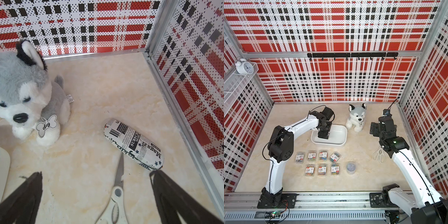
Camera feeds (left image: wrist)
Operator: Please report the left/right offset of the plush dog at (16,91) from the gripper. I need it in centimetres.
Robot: Maybe 11.9 cm left.
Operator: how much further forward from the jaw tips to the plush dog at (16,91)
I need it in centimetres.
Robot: 11.3 cm.
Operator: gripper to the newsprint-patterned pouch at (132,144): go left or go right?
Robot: My answer: right.
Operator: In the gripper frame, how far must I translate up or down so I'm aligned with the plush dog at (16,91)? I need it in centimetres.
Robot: A correction of 2.9 cm up.
